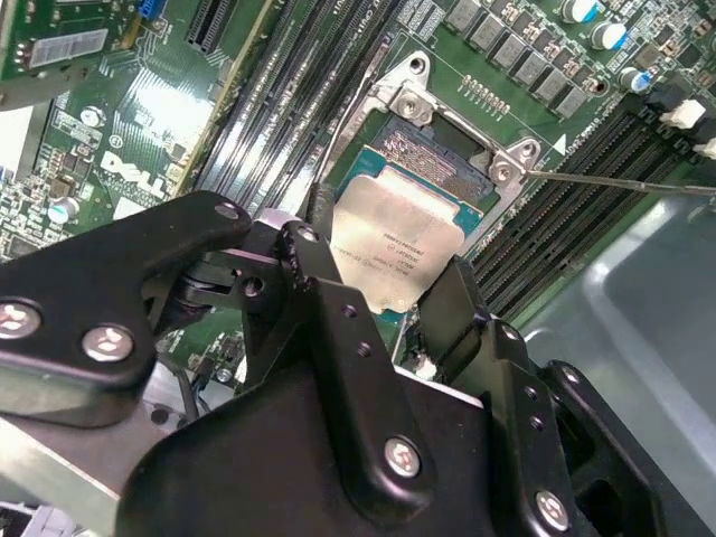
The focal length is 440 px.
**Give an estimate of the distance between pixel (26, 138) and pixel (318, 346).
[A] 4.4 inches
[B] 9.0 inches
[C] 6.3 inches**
[C] 6.3 inches

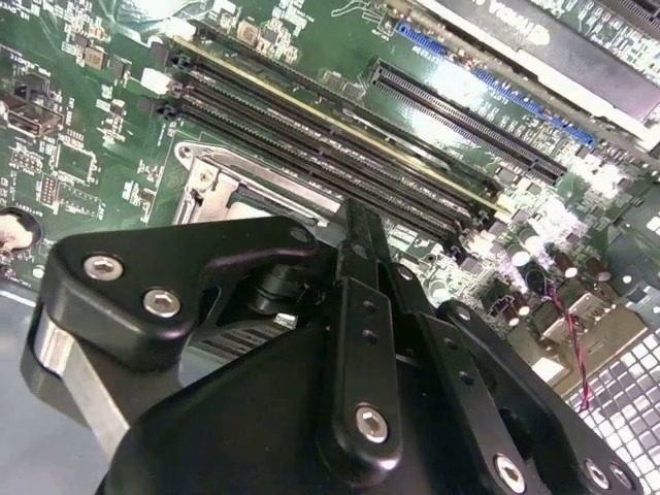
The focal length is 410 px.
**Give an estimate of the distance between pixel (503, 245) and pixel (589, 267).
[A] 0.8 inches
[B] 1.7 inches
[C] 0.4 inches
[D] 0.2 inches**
[B] 1.7 inches

